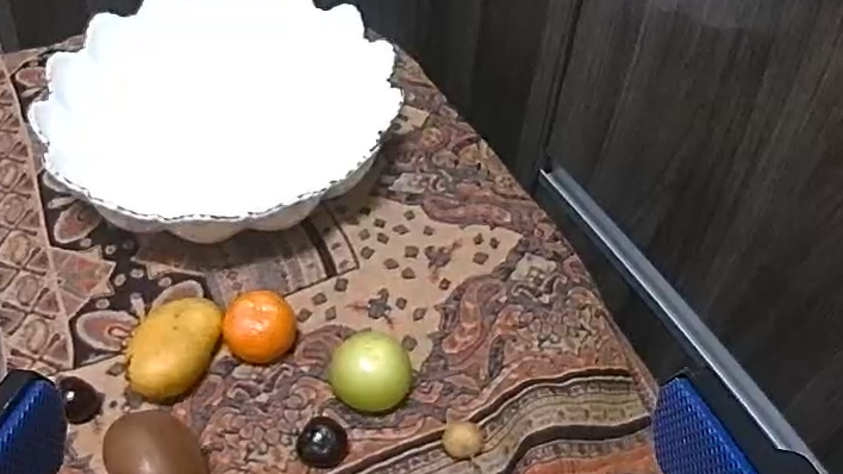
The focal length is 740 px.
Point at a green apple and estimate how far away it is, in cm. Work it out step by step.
Location: (370, 375)
Edges: (341, 343), (400, 403)
Apparent size = √((400 − 341)² + (403 − 343)²) = 84 px
True size ≈ 4.9 cm
Depth = focal length × true size / apparent size = 740 × 4.9 / 84 = 43.2 cm
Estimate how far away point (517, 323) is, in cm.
47.0
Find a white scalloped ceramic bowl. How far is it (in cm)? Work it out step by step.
Location: (145, 129)
Edges: (37, 140), (390, 82)
Apparent size = √((390 − 37)² + (140 − 82)²) = 358 px
True size ≈ 27.3 cm
Depth = focal length × true size / apparent size = 740 × 27.3 / 358 = 56.4 cm
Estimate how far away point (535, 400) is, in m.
0.408
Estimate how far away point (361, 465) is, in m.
0.398
